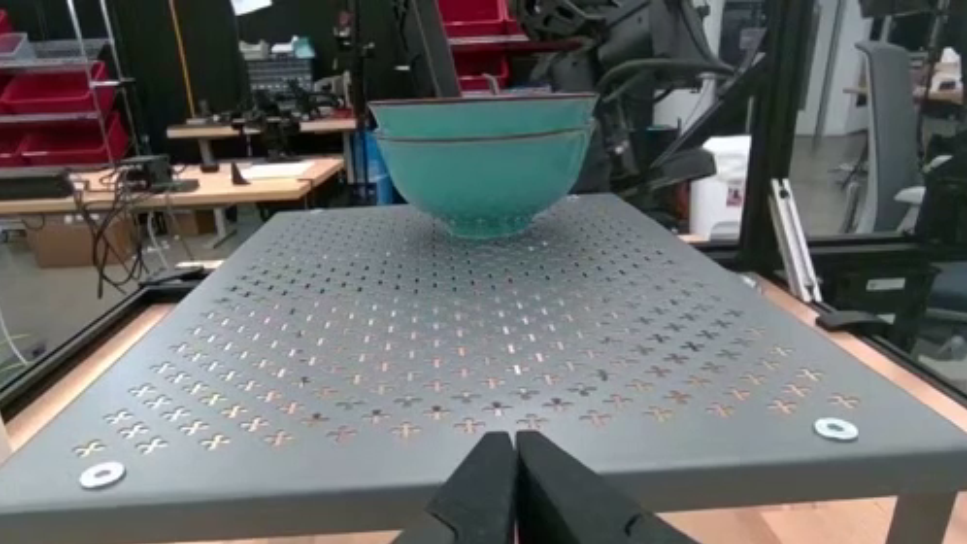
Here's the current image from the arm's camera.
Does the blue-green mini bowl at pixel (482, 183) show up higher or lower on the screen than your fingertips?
higher
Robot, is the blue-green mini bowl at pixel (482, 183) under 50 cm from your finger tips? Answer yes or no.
yes
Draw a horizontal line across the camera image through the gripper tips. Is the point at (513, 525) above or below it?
below
